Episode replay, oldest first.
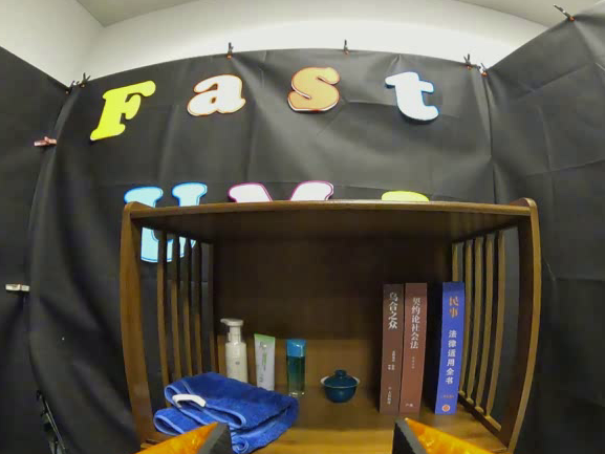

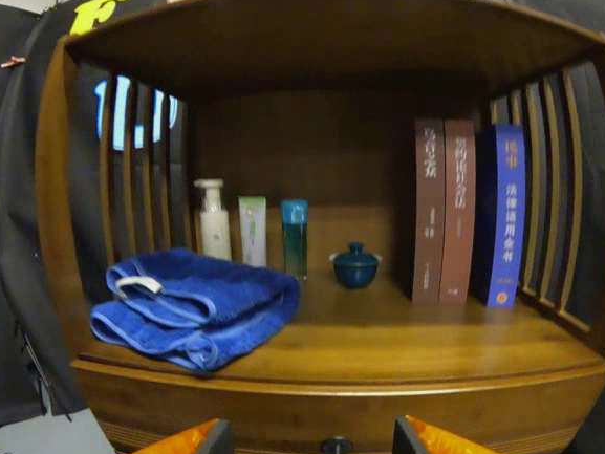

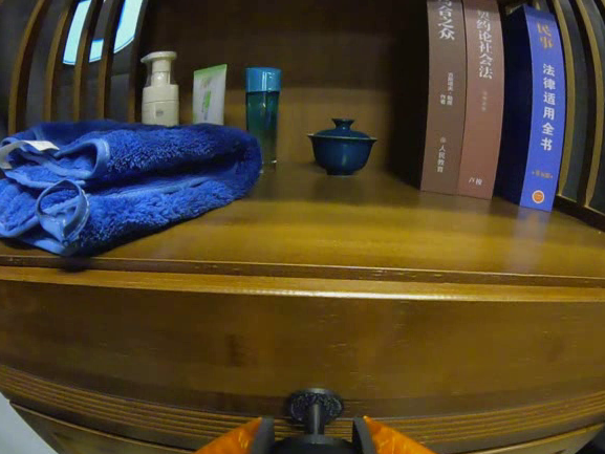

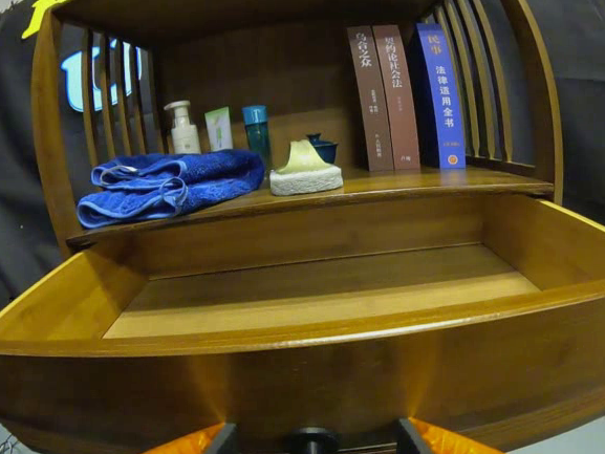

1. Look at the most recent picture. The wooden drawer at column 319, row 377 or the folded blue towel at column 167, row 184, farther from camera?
The folded blue towel
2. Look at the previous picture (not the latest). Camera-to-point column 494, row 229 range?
About 19.6cm
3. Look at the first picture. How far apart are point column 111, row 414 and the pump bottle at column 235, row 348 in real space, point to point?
About 90.5cm
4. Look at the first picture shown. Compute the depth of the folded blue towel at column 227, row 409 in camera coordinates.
About 41.3cm
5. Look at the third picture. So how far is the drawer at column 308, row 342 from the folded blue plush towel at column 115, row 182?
About 13.3cm
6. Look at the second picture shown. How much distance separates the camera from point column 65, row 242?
About 27.6cm
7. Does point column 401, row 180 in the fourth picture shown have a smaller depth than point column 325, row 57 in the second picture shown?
Yes
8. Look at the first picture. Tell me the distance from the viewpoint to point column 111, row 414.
About 99.6cm
